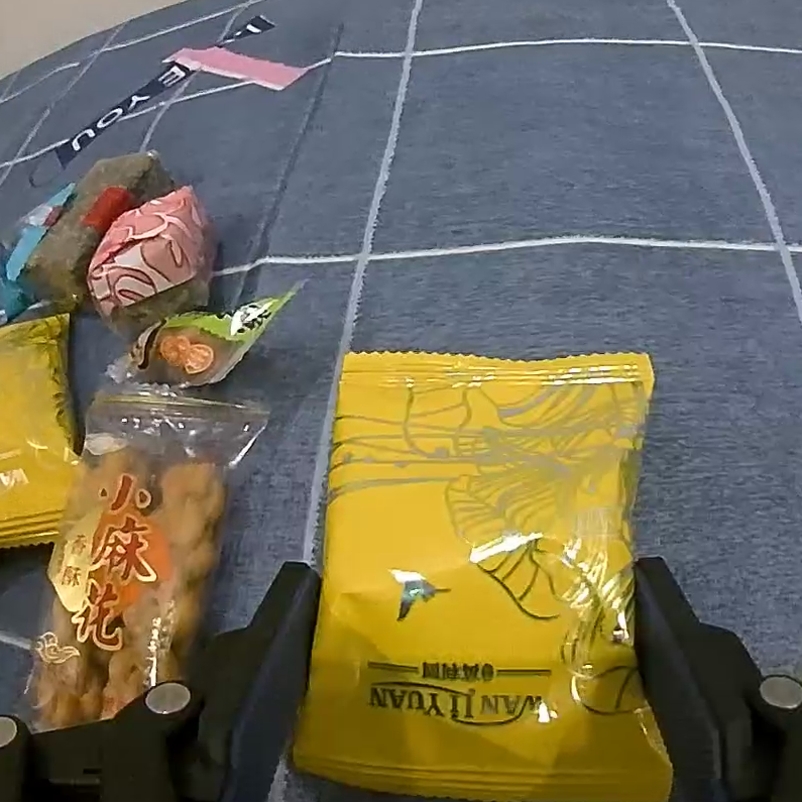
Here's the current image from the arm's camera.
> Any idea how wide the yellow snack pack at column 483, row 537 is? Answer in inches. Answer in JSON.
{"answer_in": 2.3}
